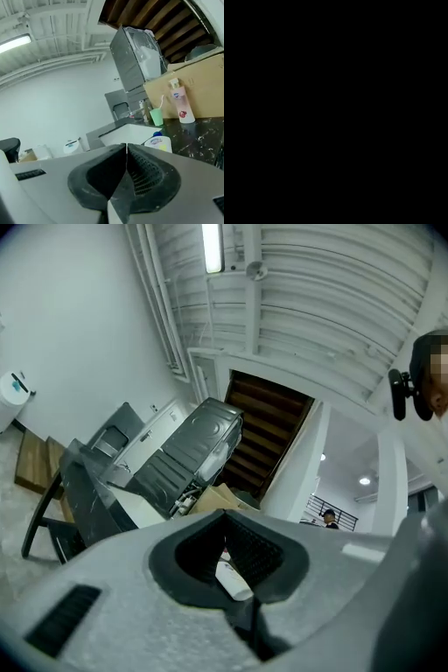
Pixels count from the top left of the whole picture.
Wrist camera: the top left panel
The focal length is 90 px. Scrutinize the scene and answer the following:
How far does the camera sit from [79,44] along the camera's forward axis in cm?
196.4

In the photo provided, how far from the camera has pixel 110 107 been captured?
266.4cm

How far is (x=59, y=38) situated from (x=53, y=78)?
108.7 cm

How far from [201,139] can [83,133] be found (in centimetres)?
263.4

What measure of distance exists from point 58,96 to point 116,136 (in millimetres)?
2365

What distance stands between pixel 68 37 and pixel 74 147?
2468 mm

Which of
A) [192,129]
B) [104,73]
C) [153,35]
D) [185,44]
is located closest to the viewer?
[192,129]

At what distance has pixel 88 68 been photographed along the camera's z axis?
2.666 meters

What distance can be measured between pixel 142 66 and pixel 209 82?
0.810 m

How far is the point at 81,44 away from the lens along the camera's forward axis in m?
1.847

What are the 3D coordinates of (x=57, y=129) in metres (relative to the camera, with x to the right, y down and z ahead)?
(-1.446, 0.494, 2.355)

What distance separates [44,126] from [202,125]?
2951 mm

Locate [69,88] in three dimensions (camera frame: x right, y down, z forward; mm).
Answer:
(-1226, -643, 2491)

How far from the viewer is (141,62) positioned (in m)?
0.924

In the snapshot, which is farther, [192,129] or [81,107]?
[81,107]

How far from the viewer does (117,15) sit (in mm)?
1216

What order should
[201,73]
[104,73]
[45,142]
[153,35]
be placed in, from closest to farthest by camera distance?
[201,73]
[153,35]
[45,142]
[104,73]

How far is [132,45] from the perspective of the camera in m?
0.900

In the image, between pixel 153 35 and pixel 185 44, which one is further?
pixel 185 44

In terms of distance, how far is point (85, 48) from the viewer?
198.0cm

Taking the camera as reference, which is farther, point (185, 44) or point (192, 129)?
point (185, 44)

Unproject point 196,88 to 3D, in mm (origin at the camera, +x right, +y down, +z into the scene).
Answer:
(363, -92, 287)

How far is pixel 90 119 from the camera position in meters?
2.652
